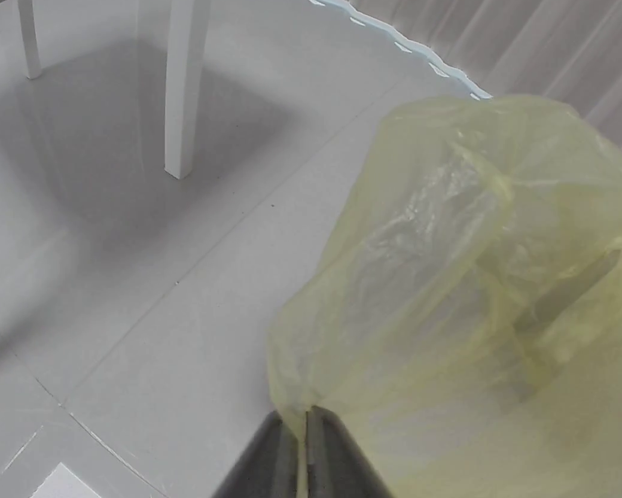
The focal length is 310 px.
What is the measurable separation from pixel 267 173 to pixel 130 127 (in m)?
0.211

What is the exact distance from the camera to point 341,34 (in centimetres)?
91.7

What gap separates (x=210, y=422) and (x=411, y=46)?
1.413 meters

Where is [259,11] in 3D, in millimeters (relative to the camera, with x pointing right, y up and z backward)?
(-152, 751, -820)

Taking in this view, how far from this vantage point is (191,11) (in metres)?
0.207

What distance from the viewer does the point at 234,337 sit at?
0.948 ft

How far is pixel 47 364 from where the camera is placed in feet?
0.682

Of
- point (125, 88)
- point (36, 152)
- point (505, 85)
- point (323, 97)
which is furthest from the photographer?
point (505, 85)

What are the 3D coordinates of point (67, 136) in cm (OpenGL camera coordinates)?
(-33.1, 15.5, -33.5)

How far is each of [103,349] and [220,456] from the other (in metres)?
0.141

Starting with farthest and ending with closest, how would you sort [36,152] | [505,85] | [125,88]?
1. [505,85]
2. [125,88]
3. [36,152]

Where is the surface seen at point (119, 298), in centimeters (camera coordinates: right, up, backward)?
(-18.4, -4.8, -26.5)

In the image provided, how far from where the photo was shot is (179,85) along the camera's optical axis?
265 millimetres

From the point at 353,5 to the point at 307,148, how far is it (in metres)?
1.094

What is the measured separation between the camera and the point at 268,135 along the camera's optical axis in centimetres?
47.1

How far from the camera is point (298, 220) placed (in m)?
0.398

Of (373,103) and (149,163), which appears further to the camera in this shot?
(373,103)

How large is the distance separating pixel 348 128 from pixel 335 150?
0.090 metres

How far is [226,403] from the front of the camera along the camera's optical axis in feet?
0.833

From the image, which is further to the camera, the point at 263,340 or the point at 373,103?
the point at 373,103

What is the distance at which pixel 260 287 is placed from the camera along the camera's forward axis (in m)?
0.328

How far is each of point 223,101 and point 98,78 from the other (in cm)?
22.8

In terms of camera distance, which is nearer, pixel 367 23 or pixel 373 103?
pixel 373 103
